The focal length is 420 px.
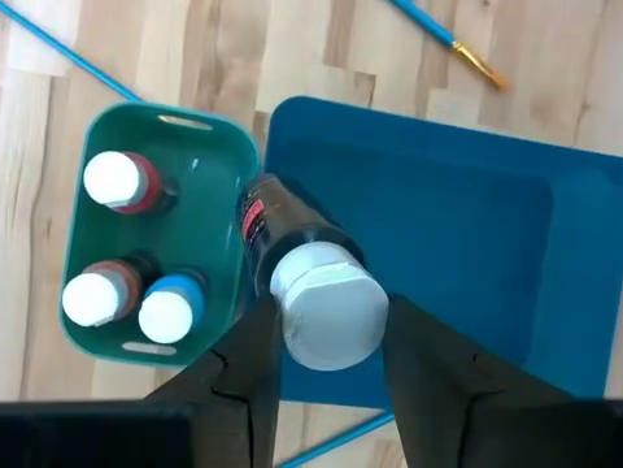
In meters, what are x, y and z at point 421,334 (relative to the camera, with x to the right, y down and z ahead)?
(0.021, 0.019, 0.081)

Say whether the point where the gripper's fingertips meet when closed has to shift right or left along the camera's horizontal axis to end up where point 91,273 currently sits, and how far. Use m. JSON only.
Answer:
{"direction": "left", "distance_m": 0.115}

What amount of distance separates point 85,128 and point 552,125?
36.6 centimetres

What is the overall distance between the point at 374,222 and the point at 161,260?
0.537 ft

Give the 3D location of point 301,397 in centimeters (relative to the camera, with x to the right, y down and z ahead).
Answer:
(-0.7, 10.5, 26.9)

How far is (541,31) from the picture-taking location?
34.8 centimetres

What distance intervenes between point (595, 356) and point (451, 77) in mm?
231

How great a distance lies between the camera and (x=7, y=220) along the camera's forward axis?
11.33 inches

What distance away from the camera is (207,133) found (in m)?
0.277

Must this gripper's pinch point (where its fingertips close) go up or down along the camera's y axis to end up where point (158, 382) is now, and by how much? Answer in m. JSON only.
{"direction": "down", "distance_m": 0.092}

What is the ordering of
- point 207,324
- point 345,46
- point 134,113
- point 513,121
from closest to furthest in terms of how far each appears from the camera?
point 134,113
point 207,324
point 345,46
point 513,121

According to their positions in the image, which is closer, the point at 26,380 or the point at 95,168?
the point at 95,168

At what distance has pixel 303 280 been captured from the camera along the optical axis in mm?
98

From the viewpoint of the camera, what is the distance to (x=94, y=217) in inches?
10.23

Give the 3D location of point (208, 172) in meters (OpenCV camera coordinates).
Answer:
(-0.076, -0.045, 0.305)

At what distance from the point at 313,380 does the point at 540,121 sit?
276mm

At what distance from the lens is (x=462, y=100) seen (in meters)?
0.340

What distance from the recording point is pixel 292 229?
0.119 m

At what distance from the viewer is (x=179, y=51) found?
0.303 m

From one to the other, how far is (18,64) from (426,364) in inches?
13.35

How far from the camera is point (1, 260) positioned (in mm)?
289

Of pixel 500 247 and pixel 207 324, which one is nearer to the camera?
pixel 207 324

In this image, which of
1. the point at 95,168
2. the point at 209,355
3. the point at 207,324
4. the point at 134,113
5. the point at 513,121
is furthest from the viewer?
the point at 513,121

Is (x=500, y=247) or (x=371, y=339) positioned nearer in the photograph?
(x=371, y=339)

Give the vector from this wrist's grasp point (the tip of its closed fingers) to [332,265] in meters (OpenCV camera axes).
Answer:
(-0.001, -0.013, -0.009)

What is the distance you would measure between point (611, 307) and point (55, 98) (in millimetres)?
414

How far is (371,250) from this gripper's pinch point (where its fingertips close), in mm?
226
